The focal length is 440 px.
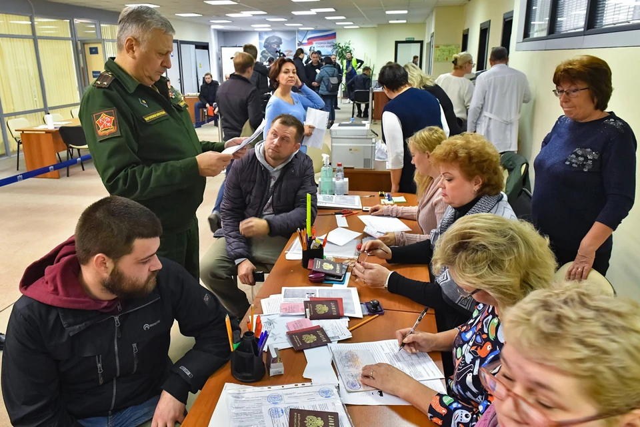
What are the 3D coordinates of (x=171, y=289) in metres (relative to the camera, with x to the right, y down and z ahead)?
(-0.49, 0.25, 1.46)

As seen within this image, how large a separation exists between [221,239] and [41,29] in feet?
28.8

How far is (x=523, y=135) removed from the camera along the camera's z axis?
4980 mm

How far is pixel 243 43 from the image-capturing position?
64.3 ft

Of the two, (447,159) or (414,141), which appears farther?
(414,141)

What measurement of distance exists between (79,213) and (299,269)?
13.3 feet

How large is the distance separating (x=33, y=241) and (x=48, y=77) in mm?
6409

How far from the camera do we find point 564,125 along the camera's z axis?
229 cm

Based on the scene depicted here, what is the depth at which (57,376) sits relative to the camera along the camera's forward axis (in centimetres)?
129

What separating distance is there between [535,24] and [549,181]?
141 inches

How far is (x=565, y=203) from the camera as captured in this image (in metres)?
2.21

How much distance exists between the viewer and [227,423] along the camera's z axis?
1.13m

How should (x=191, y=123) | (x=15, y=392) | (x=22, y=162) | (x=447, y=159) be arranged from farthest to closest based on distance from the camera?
1. (x=22, y=162)
2. (x=191, y=123)
3. (x=447, y=159)
4. (x=15, y=392)

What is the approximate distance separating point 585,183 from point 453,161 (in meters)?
0.77

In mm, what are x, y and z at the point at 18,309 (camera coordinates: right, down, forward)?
(-840, 268, 1233)

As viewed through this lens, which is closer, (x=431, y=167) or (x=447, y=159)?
(x=447, y=159)

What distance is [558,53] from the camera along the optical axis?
12.7ft

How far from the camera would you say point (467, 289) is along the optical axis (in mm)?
1231

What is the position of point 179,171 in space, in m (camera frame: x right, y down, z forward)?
(-0.59, -0.18, 1.87)

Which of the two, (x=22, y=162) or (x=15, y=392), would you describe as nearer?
(x=15, y=392)

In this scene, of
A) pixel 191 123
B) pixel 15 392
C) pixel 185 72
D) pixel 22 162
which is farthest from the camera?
pixel 185 72

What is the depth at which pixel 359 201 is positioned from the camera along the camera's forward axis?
3043 millimetres

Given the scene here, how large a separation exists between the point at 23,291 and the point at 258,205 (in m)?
1.49
